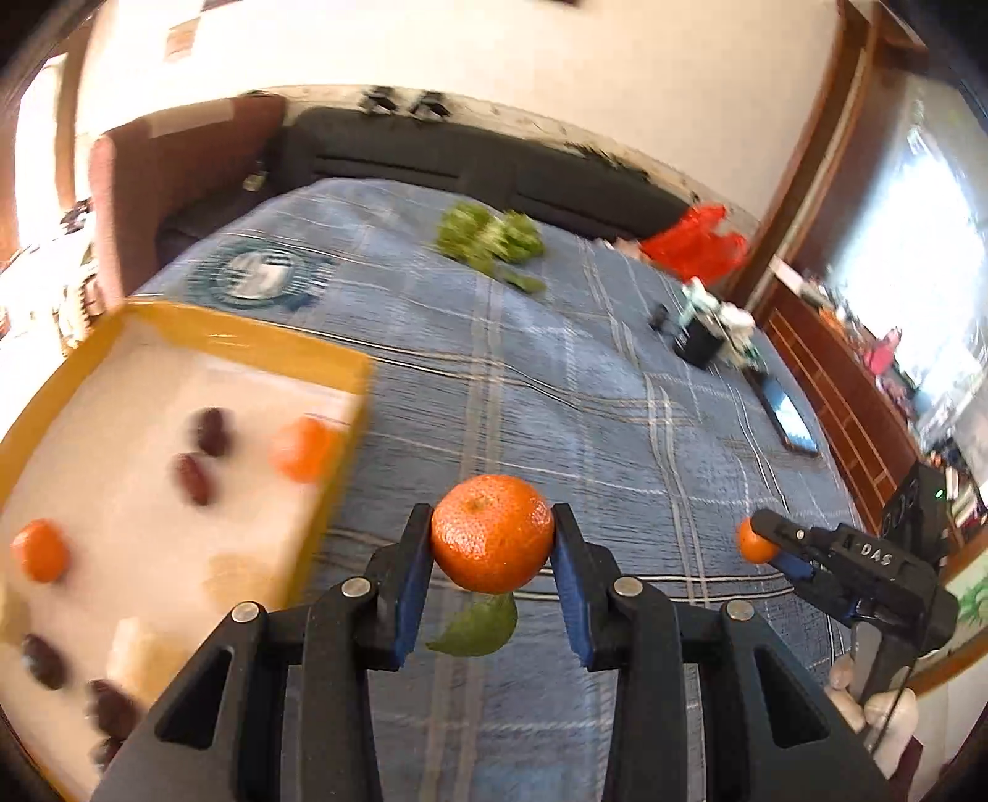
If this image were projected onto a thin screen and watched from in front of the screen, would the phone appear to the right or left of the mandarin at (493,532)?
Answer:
Right.
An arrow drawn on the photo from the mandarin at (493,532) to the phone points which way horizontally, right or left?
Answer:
Right.
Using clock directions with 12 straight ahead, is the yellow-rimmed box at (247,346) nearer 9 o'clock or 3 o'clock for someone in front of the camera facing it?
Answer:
3 o'clock.
